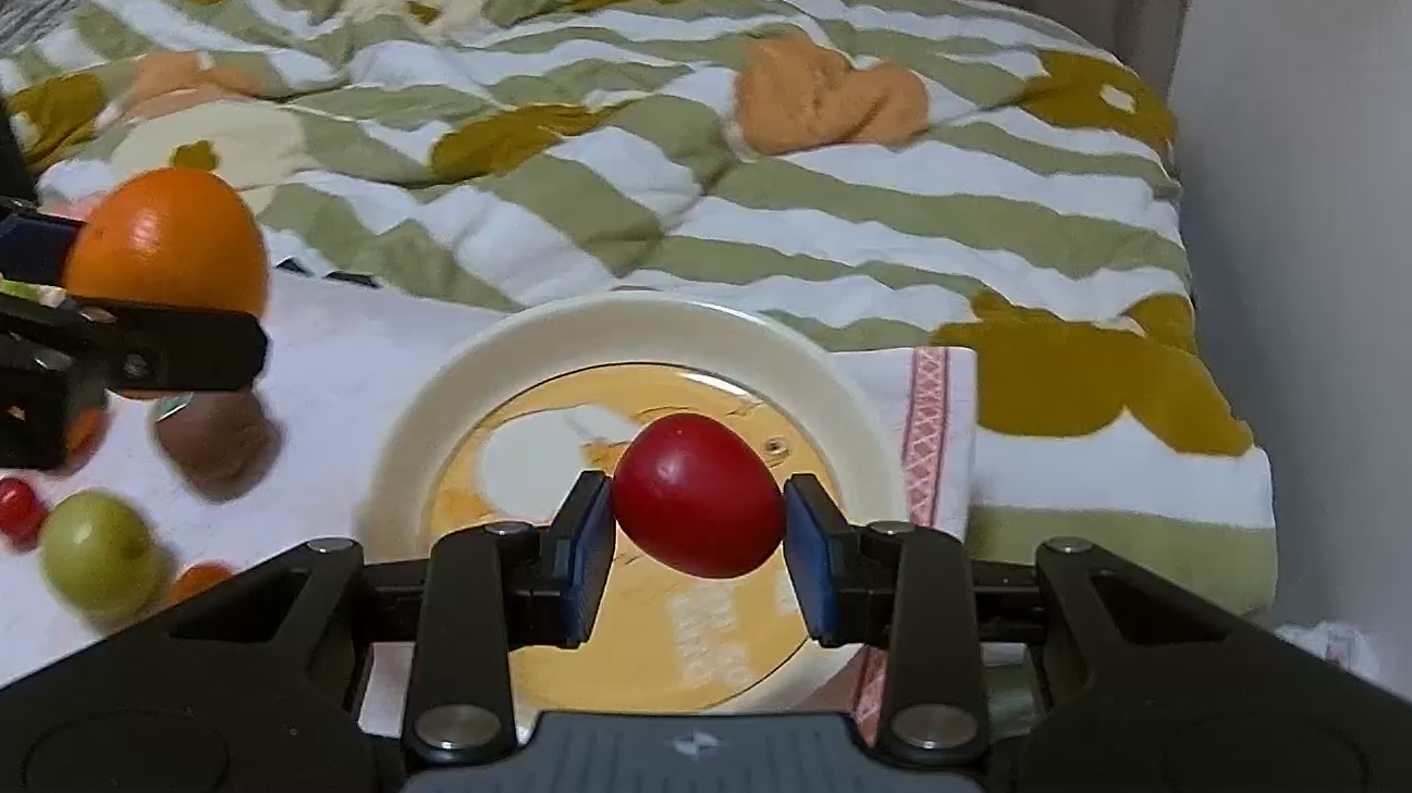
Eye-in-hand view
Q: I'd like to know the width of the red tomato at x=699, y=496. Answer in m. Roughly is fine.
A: 0.03 metres
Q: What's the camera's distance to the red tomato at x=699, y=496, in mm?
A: 132 millimetres
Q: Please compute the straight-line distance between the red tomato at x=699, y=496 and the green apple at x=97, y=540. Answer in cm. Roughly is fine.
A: 26 centimetres
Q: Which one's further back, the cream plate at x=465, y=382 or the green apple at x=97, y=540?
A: the cream plate
